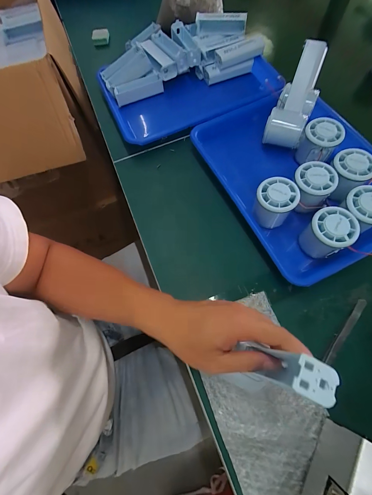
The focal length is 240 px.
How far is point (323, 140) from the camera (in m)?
0.368
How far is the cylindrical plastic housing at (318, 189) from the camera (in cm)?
36.3
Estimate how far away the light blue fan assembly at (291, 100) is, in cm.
40.6
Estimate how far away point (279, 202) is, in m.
0.331
